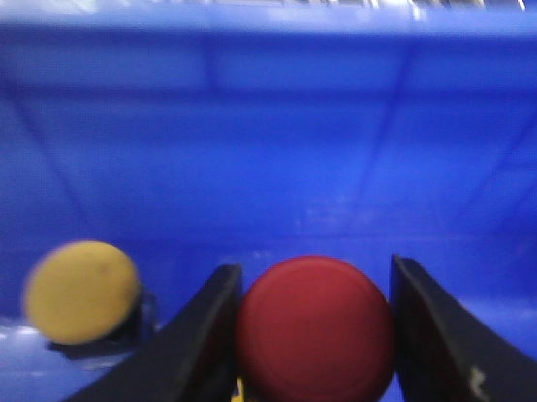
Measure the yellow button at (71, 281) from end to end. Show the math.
Actual span: about 3.7 cm
Opposite edges: (46, 256), (116, 326)
Span in the image = sqrt((116 - 46)^2 + (326 - 256)^2) = 99 px
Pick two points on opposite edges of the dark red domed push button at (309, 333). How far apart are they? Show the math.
Actual span: about 3.4 cm
Opposite edges: (236, 333), (394, 333)
Span in the image = 394 - 236 = 158 px
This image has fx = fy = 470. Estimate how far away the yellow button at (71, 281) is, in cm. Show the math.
Distance = focal length * actual span / span in the image = 470 * 3.7 / 99 = 17.6 cm
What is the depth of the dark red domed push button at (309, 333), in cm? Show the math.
Distance = focal length * actual span / span in the image = 470 * 3.4 / 158 = 10.1 cm
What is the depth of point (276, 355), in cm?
9.7
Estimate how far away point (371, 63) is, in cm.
16.2
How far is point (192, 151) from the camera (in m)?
0.191
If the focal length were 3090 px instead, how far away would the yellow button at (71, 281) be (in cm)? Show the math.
Distance = focal length * actual span / span in the image = 3090 * 3.7 / 99 = 115.5 cm
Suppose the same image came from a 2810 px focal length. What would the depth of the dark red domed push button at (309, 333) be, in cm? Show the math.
Distance = focal length * actual span / span in the image = 2810 * 3.4 / 158 = 60.5 cm
